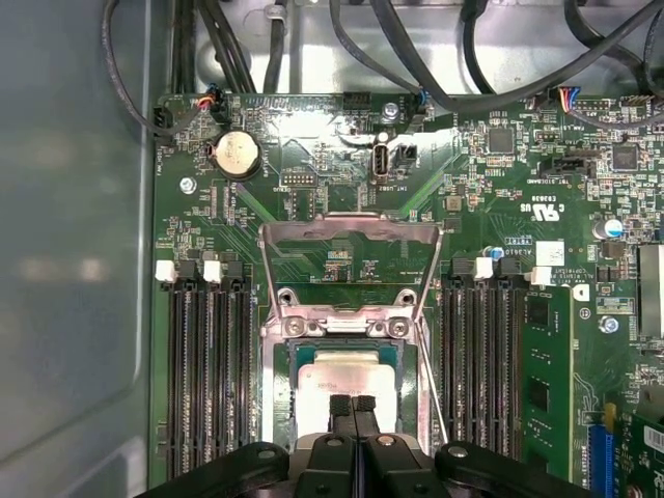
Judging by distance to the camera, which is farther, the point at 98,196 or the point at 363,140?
the point at 363,140

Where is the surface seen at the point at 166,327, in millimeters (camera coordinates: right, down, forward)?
(-74, 34, 187)

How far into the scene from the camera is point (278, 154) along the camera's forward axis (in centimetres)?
19.2

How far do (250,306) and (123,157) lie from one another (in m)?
0.083

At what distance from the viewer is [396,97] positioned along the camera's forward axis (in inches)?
7.64

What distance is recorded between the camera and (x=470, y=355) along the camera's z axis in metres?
0.185

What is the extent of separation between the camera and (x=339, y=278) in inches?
7.46

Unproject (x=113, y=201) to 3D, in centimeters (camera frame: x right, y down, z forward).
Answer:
(-8.6, -2.1, 16.2)

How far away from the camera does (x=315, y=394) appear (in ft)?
0.585

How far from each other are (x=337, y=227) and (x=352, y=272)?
22 mm

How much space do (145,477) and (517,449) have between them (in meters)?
0.168

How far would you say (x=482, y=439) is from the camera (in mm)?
184

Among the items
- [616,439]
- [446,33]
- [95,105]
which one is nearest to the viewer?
[95,105]

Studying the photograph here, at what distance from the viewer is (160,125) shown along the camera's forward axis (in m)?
0.185

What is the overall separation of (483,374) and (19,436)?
0.565ft

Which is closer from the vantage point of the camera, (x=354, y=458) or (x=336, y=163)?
(x=354, y=458)

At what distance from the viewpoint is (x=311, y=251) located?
0.190m
